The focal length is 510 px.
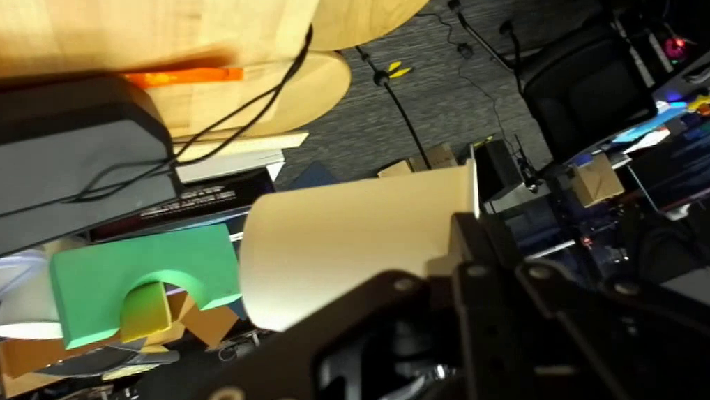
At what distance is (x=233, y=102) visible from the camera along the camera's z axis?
416 millimetres

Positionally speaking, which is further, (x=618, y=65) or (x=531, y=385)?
(x=618, y=65)

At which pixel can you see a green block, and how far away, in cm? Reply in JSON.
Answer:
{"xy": [144, 277], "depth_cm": 48.0}

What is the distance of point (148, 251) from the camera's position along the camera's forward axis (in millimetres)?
483

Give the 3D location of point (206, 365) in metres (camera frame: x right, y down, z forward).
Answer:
(-1.438, 1.614, 5.129)

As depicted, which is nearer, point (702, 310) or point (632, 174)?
point (702, 310)

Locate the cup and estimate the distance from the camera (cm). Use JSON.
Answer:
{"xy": [349, 244], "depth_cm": 17.4}

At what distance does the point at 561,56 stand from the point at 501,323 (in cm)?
218.5

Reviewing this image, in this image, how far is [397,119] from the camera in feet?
10.099

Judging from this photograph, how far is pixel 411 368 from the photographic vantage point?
12.2 cm

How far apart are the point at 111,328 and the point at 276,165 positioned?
0.702ft

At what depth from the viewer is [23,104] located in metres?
0.299

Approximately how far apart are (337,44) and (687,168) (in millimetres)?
3058

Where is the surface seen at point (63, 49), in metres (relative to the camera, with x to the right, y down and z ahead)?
(-0.165, -0.086, 0.302)

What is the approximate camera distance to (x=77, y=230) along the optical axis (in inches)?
14.64

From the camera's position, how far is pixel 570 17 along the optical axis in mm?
2638

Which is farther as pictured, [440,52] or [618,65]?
[440,52]

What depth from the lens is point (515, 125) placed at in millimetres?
3865

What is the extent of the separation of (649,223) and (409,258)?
4.084 metres
